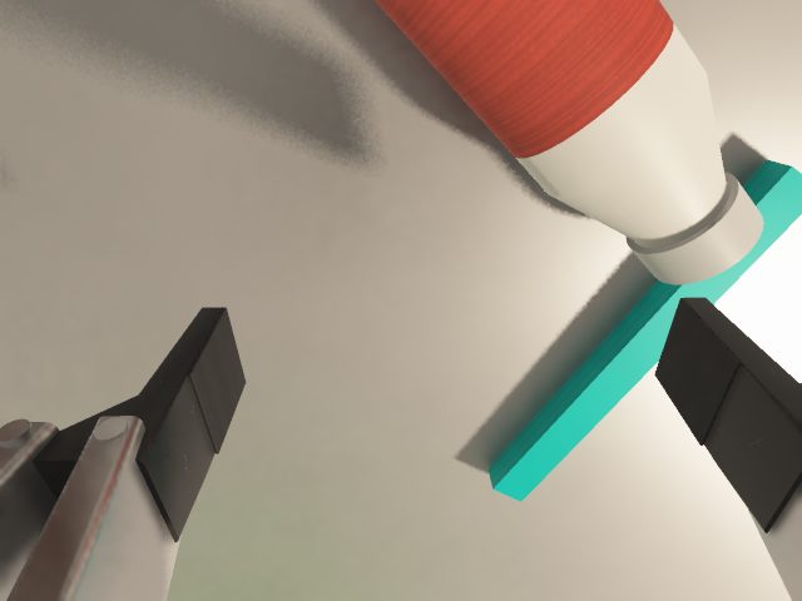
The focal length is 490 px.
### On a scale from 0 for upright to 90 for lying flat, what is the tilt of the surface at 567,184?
34 deg.

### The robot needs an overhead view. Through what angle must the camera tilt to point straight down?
26 deg.

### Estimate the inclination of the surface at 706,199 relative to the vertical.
68 deg.

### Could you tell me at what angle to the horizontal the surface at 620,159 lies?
20 deg.

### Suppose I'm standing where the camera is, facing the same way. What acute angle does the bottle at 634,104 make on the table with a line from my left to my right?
45 deg.

